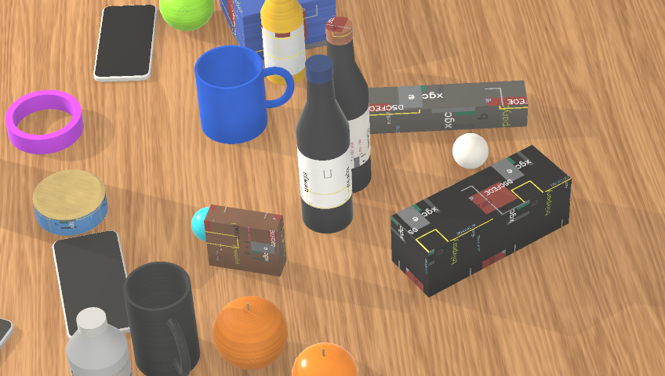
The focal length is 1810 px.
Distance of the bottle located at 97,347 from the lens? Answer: About 6 feet.
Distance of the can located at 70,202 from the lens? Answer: About 7 feet.
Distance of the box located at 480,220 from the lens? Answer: About 7 feet.
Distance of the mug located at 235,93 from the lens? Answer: About 7 feet.
